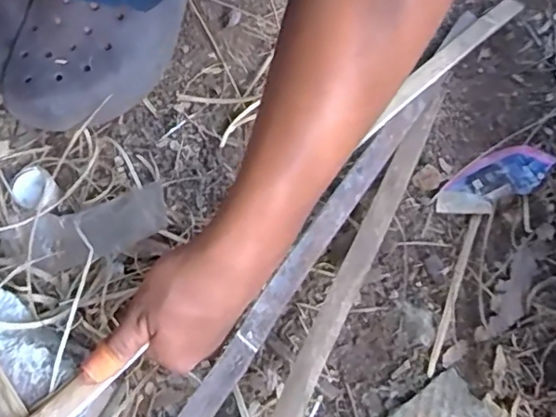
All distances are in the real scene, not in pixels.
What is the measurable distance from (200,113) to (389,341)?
0.244 m

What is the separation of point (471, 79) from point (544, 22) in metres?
0.086

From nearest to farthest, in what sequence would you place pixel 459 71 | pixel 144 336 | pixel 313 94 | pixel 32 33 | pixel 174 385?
pixel 313 94 → pixel 144 336 → pixel 174 385 → pixel 32 33 → pixel 459 71

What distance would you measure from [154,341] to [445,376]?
208 millimetres

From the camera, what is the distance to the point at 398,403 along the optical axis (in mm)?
408

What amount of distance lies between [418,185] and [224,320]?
0.210m

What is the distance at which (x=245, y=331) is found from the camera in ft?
1.196

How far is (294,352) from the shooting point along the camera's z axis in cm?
42.2

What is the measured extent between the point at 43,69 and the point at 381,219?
0.965 ft

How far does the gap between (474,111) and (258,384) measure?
0.934 feet

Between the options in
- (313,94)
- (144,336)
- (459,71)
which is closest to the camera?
(313,94)

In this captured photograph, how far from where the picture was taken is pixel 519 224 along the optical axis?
451 millimetres

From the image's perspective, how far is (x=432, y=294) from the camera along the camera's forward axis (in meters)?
0.433

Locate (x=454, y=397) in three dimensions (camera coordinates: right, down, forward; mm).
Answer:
(122, 131, 403)

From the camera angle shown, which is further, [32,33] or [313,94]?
[32,33]

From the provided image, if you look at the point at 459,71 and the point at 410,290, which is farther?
the point at 459,71

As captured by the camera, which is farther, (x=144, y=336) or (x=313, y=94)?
(x=144, y=336)

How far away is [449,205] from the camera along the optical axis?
456 millimetres

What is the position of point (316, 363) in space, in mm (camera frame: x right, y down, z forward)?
(25, 101, 373)

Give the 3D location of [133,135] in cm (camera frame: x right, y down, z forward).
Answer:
(-12.5, -6.3, 48.2)

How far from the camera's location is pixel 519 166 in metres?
0.454

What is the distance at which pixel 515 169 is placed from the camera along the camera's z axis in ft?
1.491

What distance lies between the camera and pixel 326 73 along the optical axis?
0.269 metres
